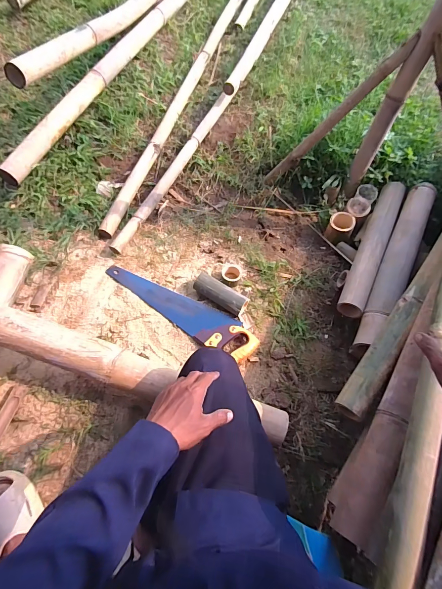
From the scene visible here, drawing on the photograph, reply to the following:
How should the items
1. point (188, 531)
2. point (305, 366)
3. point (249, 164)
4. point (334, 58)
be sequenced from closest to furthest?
1. point (188, 531)
2. point (305, 366)
3. point (249, 164)
4. point (334, 58)

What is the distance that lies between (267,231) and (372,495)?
0.81 m

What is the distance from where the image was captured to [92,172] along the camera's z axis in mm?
1152

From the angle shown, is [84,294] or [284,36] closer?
[84,294]

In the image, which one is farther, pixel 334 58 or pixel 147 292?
pixel 334 58

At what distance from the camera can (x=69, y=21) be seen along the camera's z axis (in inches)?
54.74

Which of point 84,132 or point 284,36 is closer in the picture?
point 84,132

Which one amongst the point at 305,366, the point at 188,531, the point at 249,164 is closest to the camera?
the point at 188,531

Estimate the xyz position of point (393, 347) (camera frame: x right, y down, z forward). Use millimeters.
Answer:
(388, 119, 689)

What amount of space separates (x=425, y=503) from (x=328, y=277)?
2.180 ft

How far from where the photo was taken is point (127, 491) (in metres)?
0.34

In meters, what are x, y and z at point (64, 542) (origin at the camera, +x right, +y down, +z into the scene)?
(-0.149, 0.236, 0.292)

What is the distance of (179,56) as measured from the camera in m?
1.42

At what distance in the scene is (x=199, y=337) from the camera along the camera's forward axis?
34.07 inches

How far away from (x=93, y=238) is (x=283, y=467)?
88.8cm

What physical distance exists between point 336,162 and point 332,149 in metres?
0.05

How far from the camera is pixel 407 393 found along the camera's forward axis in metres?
0.59

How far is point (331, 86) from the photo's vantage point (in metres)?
1.29

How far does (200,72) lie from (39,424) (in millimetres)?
1502

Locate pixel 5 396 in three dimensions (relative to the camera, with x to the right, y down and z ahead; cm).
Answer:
(-53.1, 25.2, 75.7)

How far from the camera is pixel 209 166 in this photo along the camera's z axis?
1193 millimetres

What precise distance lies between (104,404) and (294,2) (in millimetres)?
2133

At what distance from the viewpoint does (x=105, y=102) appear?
1248 mm
